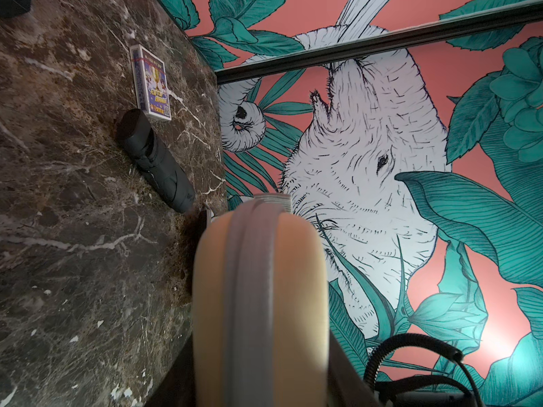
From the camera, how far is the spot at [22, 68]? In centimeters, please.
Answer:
17.9
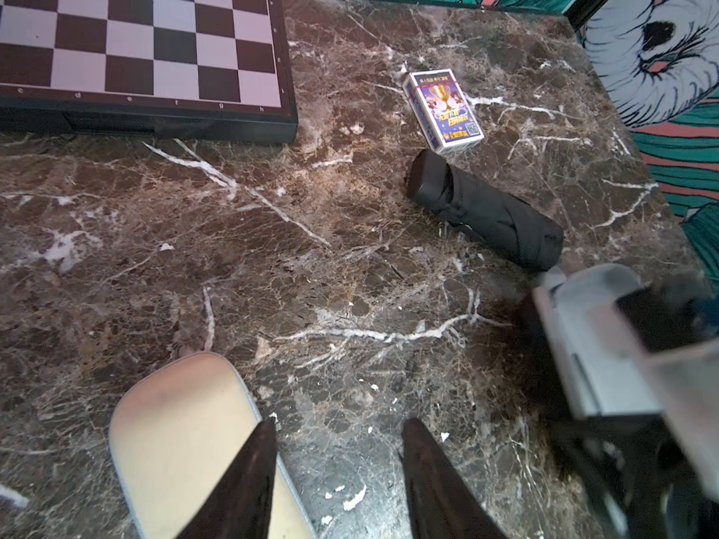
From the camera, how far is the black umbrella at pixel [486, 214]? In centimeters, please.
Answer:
29.2
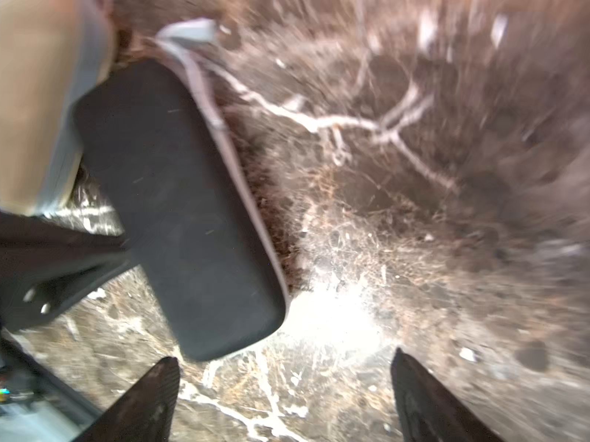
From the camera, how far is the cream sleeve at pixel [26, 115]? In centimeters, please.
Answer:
17.7
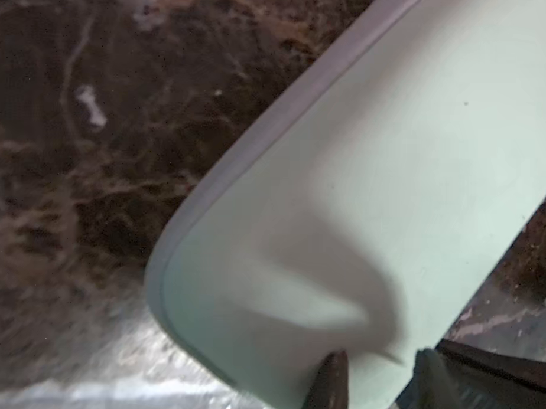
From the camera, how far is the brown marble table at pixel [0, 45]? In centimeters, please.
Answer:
8.8
